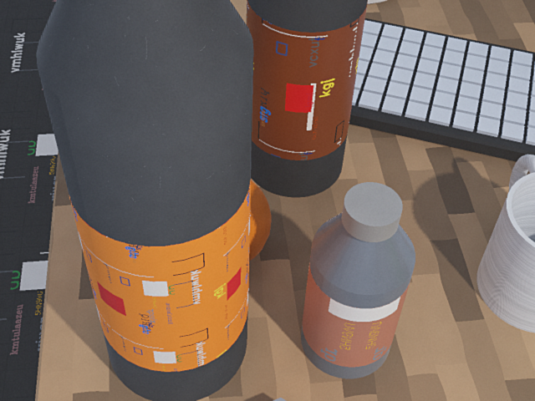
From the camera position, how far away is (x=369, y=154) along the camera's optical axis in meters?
0.606

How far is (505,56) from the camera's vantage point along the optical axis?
66.5 cm

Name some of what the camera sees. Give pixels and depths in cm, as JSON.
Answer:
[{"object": "bottle", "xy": [357, 283], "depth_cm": 40.6}]

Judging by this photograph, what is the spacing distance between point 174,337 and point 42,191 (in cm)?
128.3

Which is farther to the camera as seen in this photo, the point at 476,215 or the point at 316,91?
the point at 476,215

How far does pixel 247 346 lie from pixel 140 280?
144mm

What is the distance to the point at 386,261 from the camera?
1.326 feet

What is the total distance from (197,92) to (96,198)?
0.240ft

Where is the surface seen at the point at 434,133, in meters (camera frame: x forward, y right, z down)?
(0.607, 0.131, -0.053)

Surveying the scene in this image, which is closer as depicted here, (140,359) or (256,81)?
(140,359)

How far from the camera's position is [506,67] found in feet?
2.150

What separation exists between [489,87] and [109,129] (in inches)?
16.93

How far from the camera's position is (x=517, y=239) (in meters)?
0.462

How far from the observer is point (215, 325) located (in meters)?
0.413

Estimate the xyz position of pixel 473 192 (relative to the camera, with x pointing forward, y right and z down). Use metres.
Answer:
(0.583, 0.156, -0.006)

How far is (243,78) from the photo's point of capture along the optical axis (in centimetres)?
30.6

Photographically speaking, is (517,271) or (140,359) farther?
(517,271)

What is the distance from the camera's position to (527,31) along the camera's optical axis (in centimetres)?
71.8
